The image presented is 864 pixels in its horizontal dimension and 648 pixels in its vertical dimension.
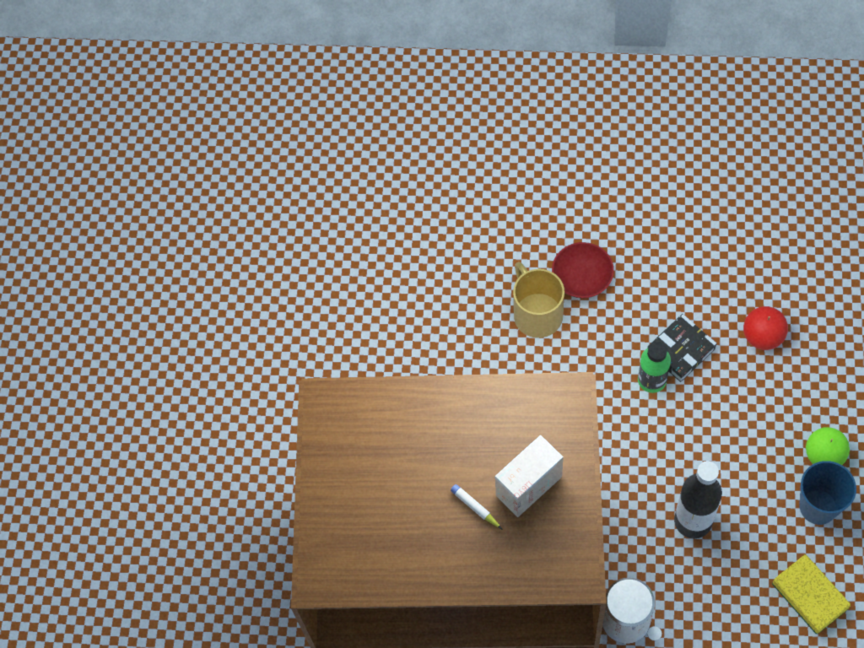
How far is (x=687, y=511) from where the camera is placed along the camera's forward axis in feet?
8.13

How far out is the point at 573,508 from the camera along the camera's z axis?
7.003 ft

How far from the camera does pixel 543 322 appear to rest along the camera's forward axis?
2.68 meters

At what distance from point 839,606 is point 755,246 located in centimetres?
63.1

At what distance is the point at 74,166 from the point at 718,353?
1169mm

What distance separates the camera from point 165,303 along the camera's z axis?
2794 millimetres

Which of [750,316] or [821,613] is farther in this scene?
[750,316]

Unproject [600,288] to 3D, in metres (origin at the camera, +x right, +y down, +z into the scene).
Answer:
(0.281, -0.058, 2.747)

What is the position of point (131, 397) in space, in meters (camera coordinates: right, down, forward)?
(-0.497, 0.122, 2.724)

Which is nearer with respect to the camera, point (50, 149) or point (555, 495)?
point (555, 495)

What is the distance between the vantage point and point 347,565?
6.950 feet

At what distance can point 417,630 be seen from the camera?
7.559 ft

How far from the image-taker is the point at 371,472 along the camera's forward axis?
7.118 ft

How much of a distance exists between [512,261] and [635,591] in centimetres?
63.7

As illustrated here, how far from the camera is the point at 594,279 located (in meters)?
2.77

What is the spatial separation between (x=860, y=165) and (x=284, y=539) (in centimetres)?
116.9

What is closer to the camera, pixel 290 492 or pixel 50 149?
pixel 290 492
